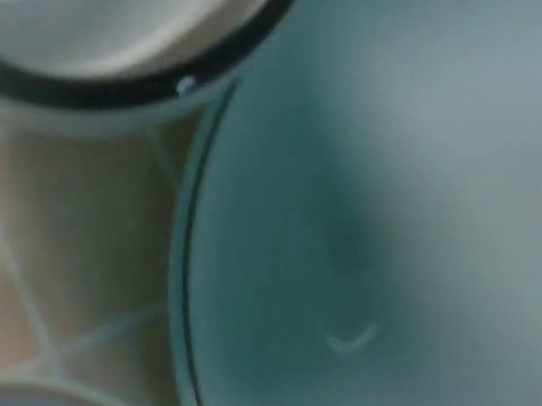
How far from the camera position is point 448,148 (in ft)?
0.761

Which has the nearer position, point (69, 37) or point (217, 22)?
point (217, 22)

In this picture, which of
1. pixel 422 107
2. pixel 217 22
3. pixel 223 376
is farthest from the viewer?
pixel 422 107

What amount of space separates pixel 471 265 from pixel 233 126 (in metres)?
0.063

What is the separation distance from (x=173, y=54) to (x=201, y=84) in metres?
0.010

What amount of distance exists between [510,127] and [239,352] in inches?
3.24

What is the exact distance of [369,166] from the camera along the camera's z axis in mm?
226

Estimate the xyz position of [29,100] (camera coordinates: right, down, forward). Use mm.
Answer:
(-35, -15, 149)

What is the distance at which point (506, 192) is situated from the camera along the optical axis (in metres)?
0.233

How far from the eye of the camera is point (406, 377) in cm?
22.2

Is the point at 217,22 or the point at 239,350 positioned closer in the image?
the point at 217,22

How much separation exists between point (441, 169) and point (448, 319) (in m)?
0.034

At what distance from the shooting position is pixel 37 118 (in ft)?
0.508

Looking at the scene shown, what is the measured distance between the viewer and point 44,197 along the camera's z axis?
0.221m

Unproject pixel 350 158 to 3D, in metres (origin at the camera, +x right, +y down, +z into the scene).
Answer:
(0.018, -0.010, 0.225)

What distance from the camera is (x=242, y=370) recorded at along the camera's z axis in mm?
210

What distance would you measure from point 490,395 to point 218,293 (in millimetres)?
67

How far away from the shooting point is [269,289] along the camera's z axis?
21.6cm

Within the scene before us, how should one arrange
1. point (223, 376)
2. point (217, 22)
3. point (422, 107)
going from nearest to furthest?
point (217, 22), point (223, 376), point (422, 107)

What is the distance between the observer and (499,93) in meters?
0.236

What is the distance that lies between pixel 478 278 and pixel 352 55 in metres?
0.057

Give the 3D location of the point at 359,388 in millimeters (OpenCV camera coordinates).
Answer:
(19, 41, 220)
